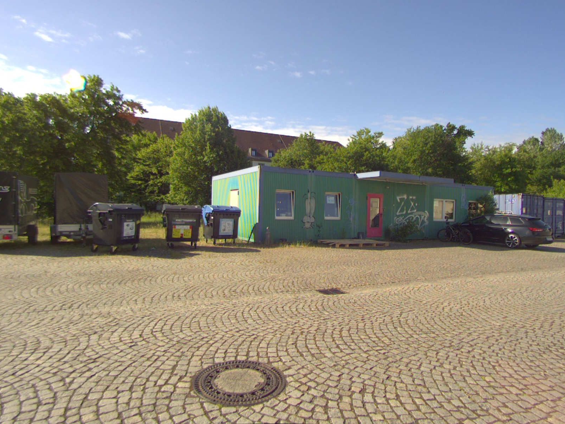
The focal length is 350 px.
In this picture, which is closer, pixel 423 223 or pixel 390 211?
pixel 390 211

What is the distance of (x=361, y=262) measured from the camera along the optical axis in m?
9.46

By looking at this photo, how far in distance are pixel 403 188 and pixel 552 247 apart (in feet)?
21.5

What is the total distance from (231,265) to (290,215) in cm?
651

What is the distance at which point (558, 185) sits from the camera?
40.7 metres

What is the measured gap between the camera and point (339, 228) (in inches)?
620

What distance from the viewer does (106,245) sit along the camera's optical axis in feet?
33.3

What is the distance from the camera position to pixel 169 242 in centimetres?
1157

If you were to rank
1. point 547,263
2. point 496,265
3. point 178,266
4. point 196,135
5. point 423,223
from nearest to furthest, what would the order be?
point 178,266 → point 496,265 → point 547,263 → point 423,223 → point 196,135

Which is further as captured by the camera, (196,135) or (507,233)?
(196,135)

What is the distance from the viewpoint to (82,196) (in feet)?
38.3

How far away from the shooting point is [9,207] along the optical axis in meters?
10.6

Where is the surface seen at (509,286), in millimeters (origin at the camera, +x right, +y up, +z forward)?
(4407, -1391, 6817)

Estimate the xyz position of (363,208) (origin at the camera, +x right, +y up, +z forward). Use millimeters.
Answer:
(3797, 147, 16439)

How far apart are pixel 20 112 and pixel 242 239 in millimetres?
27662

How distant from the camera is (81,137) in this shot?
109ft

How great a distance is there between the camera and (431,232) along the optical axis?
18938 mm

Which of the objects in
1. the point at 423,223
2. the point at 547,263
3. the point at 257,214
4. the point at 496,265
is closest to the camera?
the point at 496,265

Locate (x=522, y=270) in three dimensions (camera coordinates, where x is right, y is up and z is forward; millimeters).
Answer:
(6248, -1461, 9130)

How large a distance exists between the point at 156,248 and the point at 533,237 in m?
14.9

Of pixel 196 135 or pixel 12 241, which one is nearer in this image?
pixel 12 241

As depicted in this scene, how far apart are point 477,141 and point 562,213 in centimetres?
3692

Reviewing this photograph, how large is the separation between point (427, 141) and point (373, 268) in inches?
1679
